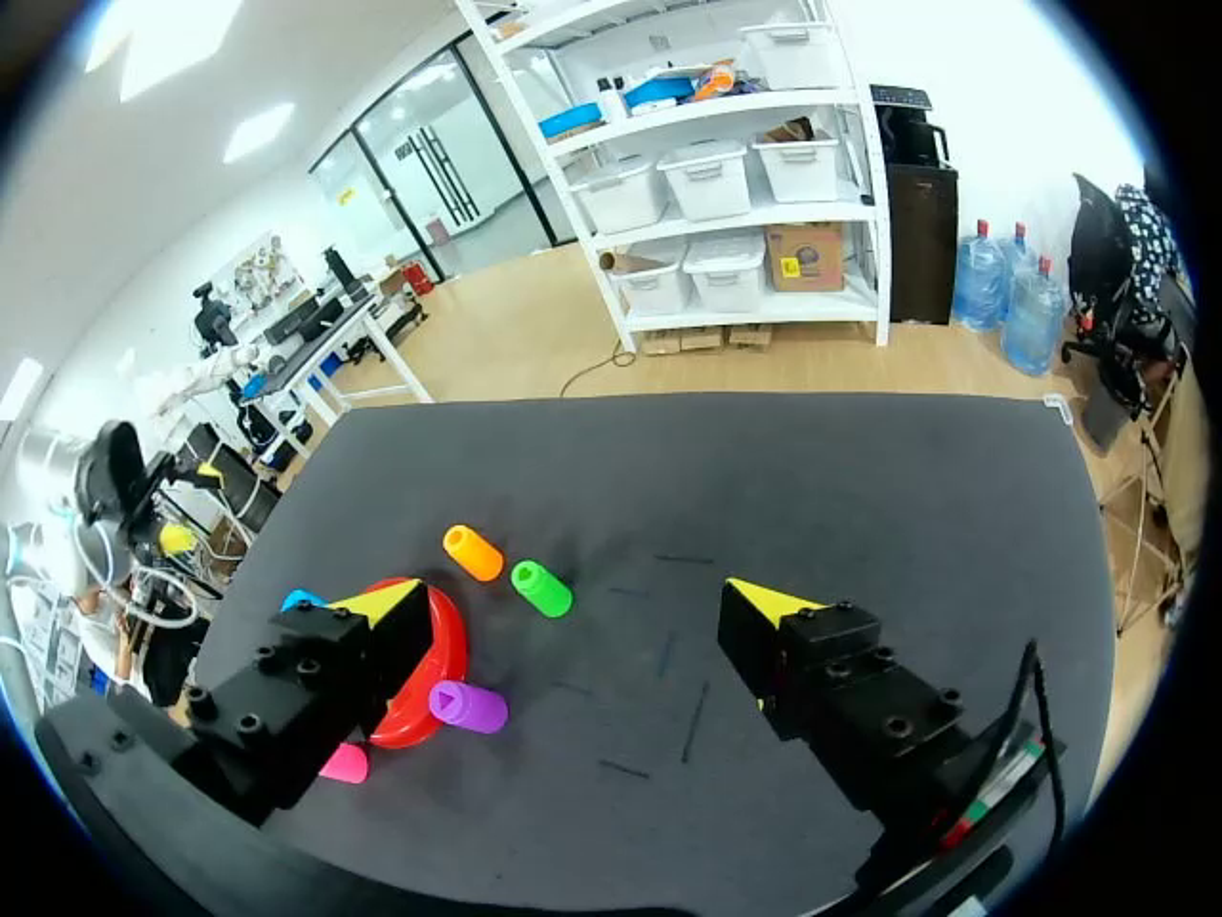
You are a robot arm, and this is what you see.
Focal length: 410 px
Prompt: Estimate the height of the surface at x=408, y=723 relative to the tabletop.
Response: The surface at x=408, y=723 is 2.2cm above the tabletop.

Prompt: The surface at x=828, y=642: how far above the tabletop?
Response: Relative to the tabletop, the height of the surface at x=828, y=642 is 19.1cm.

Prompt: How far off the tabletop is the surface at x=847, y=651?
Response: Relative to the tabletop, the height of the surface at x=847, y=651 is 18.7cm.

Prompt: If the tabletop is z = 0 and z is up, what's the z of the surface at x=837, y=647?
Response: The surface at x=837, y=647 is 18.9cm above the tabletop.

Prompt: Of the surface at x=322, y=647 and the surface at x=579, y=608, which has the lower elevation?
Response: The one that's lower is the surface at x=579, y=608.

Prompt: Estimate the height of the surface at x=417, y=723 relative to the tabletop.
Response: Relative to the tabletop, the height of the surface at x=417, y=723 is 2.0cm.

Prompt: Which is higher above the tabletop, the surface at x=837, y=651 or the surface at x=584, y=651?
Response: The one that's higher is the surface at x=837, y=651.

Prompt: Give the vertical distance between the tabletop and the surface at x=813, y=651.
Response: Measured up from the tabletop, the surface at x=813, y=651 is at 19.2cm.

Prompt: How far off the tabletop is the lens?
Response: The camera is 27.5cm above the tabletop.

